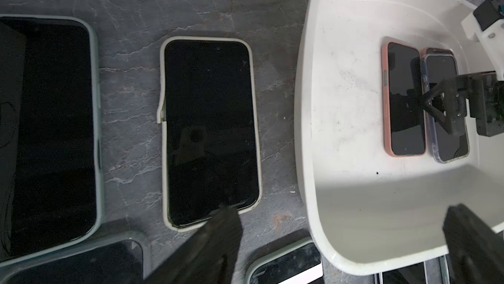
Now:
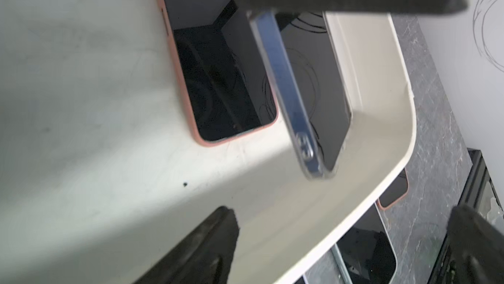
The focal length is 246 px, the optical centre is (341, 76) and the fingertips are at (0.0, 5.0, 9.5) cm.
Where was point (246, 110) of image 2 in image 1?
[411, 140]
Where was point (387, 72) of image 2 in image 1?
out of view
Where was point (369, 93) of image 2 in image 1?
[488, 158]
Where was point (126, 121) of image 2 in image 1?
[362, 128]
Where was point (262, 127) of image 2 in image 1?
[416, 155]
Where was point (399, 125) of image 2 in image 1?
out of view
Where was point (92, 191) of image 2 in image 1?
[345, 158]
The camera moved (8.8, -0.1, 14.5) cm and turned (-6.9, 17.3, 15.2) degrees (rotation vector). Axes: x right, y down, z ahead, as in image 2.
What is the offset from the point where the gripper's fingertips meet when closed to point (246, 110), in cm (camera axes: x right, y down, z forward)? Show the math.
Match in image 1: (411, 140)
Lens distortion: small
Corrected for the turn = (411, 140) rotated by (6.9, -17.3, -15.2) degrees = (345, 98)
Shift in x = 345 − 246 = 99 px
Pixels from centre = 345 − 341 = 4 px
Depth = (focal length × move right − pixels from centre × move ahead) / shift = (246 × 8.8 − 4 × 14.5) / 99 = (2164.8 − 58) / 99 = 2106.8 / 99 = 21.3 cm
Right of the camera = (x − centre x) × depth / focal length = (246 − 341) × 21.3 / 246 = -8.2 cm
Down from the camera = (y − centre y) × depth / focal length = (110 − 76) × 21.3 / 246 = 2.9 cm
Offset = (right, down, depth) − fingertips = (-8.2, 2.9, 21.3) − (0.0, 5.0, 9.5) = (-8.2, -2.1, 11.8) cm
Is that point where the fingertips would close? no
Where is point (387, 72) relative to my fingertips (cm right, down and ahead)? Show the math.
Match in image 1: out of view, so can't triangulate
Depth ≈ 29.7 cm
Right of the camera = (x − centre x) × depth / focal length = (387 − 341) × 29.7 / 246 = 5.6 cm
Down from the camera = (y − centre y) × depth / focal length = (72 − 76) × 29.7 / 246 = -0.5 cm
Offset = (right, down, depth) − fingertips = (5.6, -0.5, 29.7) − (0.0, 5.0, 9.5) = (5.6, -5.5, 20.2) cm
Is that point where the fingertips would close? no
